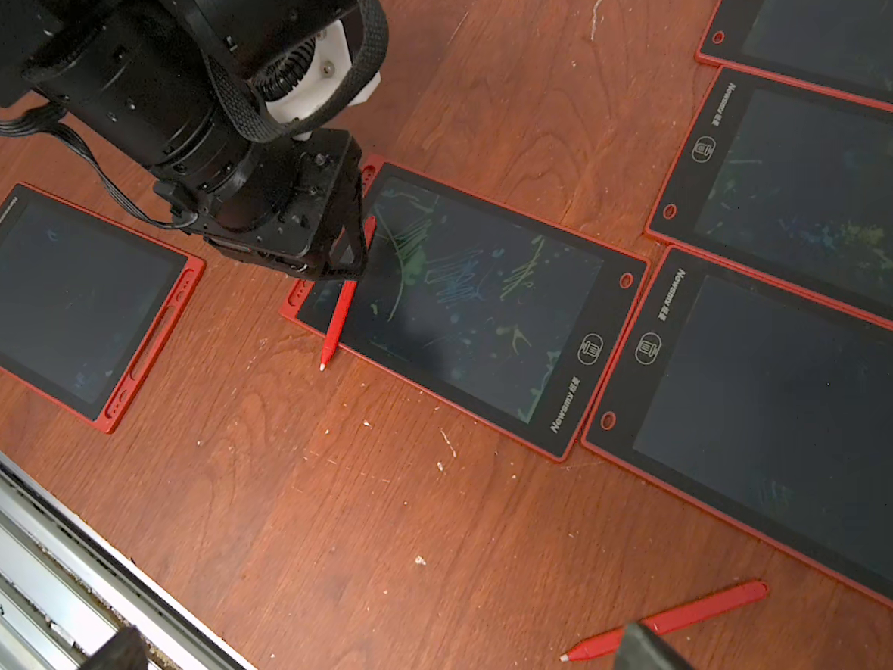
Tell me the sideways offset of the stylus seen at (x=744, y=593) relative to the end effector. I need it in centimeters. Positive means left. -19
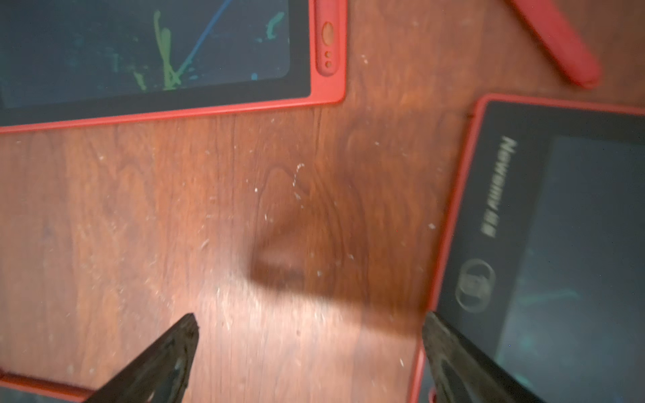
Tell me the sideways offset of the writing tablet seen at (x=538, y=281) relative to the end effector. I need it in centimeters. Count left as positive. -9
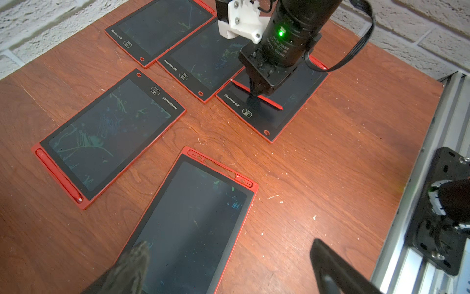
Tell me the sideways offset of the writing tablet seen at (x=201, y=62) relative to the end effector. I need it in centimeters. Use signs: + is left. 6
